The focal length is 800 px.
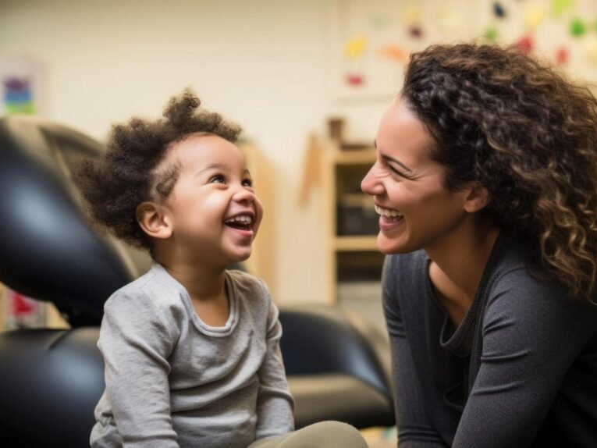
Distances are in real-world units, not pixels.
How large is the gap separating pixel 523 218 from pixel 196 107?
543mm

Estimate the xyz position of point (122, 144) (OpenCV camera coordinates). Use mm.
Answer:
(-269, -122, 1234)

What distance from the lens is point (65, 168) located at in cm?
170

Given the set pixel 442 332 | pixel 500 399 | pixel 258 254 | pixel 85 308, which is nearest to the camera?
pixel 500 399

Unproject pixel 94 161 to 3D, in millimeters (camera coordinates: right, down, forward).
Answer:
(-322, -98, 1279)

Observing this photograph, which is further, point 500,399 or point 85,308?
point 85,308

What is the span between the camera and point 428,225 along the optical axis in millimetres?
1151

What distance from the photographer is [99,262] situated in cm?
158

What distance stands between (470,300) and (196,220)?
0.46 metres

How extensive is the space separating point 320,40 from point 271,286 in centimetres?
140

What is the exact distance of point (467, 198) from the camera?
3.72 ft

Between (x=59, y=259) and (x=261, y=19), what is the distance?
10.6ft

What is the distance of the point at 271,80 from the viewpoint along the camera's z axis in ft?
14.8

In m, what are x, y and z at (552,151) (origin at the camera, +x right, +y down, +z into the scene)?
(0.34, -0.10, 1.05)

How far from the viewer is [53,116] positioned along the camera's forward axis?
4791 millimetres

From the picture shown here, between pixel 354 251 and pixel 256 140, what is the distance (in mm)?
845

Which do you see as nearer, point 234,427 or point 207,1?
point 234,427

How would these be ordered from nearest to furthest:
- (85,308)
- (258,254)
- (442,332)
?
(442,332), (85,308), (258,254)

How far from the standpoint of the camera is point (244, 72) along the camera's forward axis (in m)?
4.55

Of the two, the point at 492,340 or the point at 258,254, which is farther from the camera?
the point at 258,254

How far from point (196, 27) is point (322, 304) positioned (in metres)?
2.80

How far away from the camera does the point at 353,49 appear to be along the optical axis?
4369mm

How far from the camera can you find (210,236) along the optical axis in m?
1.15
